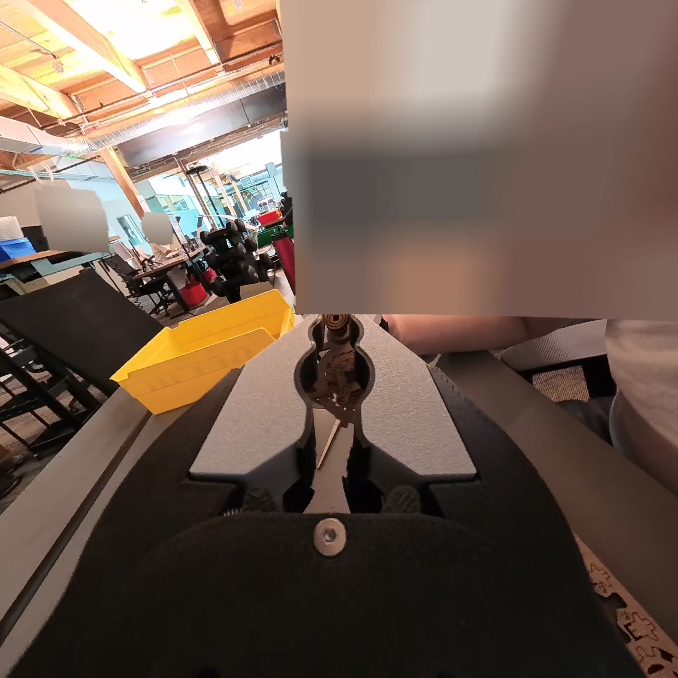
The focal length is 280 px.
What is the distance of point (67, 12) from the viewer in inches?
117.91

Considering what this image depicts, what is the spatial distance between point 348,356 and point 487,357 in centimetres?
31.5

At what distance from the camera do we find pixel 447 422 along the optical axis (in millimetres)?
76

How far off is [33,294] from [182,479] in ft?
3.71

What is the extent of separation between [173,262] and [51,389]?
2.45 meters

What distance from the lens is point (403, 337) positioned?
37.7 cm

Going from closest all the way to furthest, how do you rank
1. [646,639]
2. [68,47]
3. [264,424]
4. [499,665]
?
[499,665] < [264,424] < [646,639] < [68,47]

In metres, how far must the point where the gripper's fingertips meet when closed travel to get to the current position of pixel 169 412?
0.51

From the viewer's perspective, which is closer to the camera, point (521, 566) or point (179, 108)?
point (521, 566)

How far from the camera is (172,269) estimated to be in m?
4.24

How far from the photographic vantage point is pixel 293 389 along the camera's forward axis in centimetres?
8.7

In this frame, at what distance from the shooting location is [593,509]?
0.691 ft

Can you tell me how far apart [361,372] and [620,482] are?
25.9 centimetres

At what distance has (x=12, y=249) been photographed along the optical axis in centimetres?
167.1

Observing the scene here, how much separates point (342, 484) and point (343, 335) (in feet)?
0.70

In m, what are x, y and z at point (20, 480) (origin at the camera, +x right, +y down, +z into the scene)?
(-2.034, 0.904, 1.818)

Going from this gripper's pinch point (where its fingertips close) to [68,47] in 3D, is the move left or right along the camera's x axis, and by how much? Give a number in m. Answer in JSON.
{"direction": "left", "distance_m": 3.393}

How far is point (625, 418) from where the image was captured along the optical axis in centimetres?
30.0

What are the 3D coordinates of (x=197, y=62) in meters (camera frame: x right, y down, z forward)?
(-2.246, -4.393, 4.517)

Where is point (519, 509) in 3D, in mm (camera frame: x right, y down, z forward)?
(36, 34, 57)

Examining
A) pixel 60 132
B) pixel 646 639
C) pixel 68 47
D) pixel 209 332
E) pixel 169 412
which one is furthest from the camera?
pixel 60 132

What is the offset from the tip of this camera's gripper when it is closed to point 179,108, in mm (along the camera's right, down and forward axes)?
(-2553, -3684, 4414)

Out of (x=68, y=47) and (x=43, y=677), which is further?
(x=68, y=47)

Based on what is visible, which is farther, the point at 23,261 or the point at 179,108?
the point at 179,108

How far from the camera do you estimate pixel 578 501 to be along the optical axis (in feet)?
0.71

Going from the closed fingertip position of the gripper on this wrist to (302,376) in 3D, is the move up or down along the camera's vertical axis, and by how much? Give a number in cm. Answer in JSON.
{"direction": "down", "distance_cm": 2.7}

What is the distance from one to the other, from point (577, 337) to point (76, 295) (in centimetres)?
137.5
